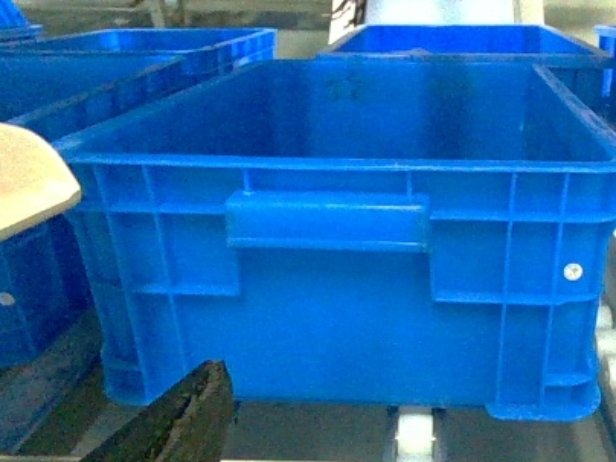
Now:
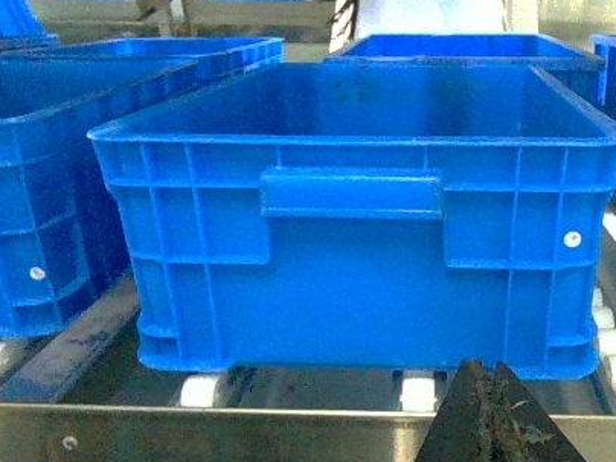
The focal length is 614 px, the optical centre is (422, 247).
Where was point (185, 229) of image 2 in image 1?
[153, 259]
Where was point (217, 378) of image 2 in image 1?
hidden
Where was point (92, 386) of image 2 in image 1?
[57, 427]
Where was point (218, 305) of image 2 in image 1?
[193, 340]
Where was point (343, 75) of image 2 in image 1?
[336, 73]
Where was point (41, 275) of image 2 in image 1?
[11, 300]
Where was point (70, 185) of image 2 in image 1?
hidden
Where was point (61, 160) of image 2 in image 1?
hidden
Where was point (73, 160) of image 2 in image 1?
hidden
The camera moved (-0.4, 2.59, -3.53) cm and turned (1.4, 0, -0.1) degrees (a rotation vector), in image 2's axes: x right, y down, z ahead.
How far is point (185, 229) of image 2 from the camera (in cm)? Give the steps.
Same point in image 1: (153, 259)
Lens distortion: small
Corrected for the turn = (153, 259) rotated by (-1.4, 0, 0.1) degrees = (153, 274)
Disparity in y = 274 - 229 = 45 px
Pixels from centre = 274 - 247 = 27 px
Depth = (focal length × move down - pixels from centre × move ahead) / disparity = (614 × 2.59 - 27 × (-3.53)) / 45 = (1590.26 - (-95.31)) / 45 = 1685.57 / 45 = 37.5 cm
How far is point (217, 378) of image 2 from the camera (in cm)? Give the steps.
Same point in image 1: hidden, so can't triangulate
Estimated depth ≈ 41.7 cm
